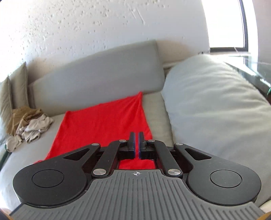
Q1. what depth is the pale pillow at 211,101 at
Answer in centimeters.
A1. 28.9 centimeters.

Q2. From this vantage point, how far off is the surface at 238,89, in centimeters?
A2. 26.4 centimeters.

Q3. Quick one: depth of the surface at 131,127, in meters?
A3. 0.388 meters.

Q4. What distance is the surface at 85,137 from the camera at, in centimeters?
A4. 39.0 centimeters.

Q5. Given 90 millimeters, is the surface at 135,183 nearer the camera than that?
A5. Yes.

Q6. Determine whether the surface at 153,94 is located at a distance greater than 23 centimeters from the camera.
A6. Yes.

